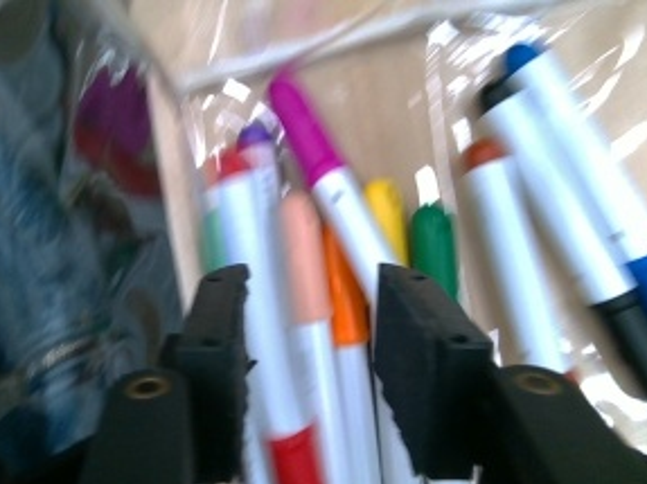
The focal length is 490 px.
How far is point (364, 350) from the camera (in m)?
0.183
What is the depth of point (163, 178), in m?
0.206
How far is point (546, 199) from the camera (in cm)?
17.8
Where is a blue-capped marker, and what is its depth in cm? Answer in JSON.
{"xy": [623, 217], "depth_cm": 17.2}
